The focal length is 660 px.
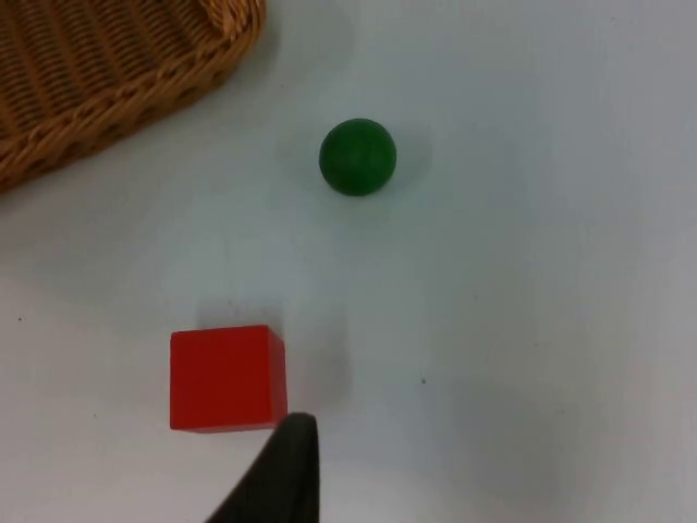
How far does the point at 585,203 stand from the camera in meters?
0.38

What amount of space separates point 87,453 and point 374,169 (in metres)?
0.22

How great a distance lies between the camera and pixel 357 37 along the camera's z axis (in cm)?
42.4

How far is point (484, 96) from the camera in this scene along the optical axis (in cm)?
40.5

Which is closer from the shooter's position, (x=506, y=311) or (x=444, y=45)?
(x=506, y=311)

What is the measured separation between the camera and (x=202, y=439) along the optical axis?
0.36m

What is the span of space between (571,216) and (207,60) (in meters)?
0.22

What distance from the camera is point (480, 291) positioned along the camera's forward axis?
1.216 feet

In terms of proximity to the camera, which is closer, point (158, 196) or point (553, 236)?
point (553, 236)

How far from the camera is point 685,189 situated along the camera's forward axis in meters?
0.38

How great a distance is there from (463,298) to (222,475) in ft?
0.53

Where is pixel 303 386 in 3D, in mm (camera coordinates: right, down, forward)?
(-24, 58, 364)

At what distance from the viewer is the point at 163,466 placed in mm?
358

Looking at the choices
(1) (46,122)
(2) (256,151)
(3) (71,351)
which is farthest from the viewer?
(2) (256,151)

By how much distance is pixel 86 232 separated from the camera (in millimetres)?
401

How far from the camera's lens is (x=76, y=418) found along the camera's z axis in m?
0.37

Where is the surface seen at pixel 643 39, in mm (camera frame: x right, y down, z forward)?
(180, -147, 407)

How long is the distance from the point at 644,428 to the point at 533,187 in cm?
14.3

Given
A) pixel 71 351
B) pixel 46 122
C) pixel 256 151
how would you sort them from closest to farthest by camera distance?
1. pixel 46 122
2. pixel 71 351
3. pixel 256 151

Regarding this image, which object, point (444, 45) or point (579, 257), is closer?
point (579, 257)

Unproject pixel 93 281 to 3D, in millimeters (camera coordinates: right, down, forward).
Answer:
(-149, 1, 392)

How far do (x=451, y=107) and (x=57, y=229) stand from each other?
24.9cm
